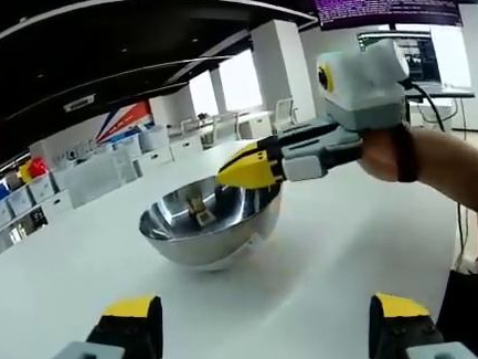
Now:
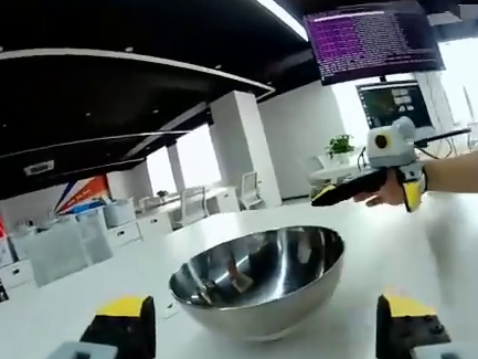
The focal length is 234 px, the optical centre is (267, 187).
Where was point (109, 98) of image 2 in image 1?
[145, 33]
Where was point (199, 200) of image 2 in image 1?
[231, 124]
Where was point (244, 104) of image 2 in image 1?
[284, 33]
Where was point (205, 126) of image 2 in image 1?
[248, 51]
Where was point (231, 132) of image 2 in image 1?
[271, 59]
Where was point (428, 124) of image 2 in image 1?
[436, 79]
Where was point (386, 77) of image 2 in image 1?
[396, 26]
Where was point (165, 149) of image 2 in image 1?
[207, 73]
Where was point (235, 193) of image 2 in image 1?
[269, 119]
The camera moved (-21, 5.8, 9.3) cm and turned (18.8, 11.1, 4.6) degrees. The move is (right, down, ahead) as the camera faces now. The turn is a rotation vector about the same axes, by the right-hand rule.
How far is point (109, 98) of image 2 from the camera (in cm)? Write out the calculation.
Same point in image 1: (145, 33)
Lens distortion: too large to triangulate
Depth by eye ~ 291.9 cm
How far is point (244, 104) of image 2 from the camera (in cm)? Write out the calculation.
Same point in image 1: (284, 33)
Lens distortion: too large to triangulate
Depth by eye ~ 441.4 cm
